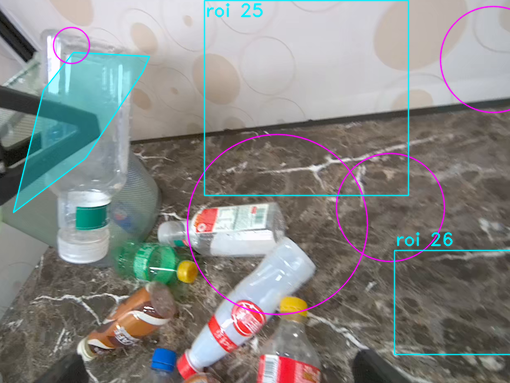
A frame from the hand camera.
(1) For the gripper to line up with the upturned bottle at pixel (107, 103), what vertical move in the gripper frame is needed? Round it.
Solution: up 6cm
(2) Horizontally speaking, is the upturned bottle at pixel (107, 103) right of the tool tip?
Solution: nope
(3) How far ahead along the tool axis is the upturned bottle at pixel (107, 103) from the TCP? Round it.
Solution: 14cm
